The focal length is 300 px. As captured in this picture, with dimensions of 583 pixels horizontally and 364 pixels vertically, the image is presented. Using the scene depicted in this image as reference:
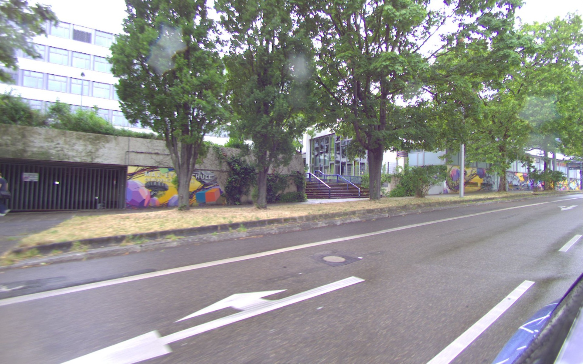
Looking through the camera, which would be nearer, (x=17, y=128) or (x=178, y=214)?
(x=178, y=214)

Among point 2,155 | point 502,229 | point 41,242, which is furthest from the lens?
point 2,155

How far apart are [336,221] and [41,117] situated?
619 inches

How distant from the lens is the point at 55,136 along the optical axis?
49.3 ft

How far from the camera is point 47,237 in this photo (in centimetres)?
676

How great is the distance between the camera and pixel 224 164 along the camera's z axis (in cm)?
1950

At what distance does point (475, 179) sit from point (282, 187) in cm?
2628

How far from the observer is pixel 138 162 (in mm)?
16833

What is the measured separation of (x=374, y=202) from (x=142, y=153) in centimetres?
1299

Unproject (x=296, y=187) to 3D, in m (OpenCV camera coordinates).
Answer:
(0.68, 0.60, 22.29)

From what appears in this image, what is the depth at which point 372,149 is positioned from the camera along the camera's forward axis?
52.2 feet

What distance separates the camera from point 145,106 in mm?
11147

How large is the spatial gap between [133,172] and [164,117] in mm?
6114

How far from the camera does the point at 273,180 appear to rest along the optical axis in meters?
21.2

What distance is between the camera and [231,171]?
19.6 metres

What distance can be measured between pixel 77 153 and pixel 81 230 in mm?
10144

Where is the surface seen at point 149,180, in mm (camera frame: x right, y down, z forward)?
(-7842, 79, 17114)

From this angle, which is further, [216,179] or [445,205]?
[216,179]

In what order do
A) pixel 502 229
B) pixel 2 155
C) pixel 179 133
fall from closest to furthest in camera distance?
pixel 502 229
pixel 179 133
pixel 2 155

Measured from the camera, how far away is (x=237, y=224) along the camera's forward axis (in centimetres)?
866

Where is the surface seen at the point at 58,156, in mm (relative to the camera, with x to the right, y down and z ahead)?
(-11375, -1061, 14949)

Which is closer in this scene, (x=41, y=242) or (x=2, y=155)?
(x=41, y=242)

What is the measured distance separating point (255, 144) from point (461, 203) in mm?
13241
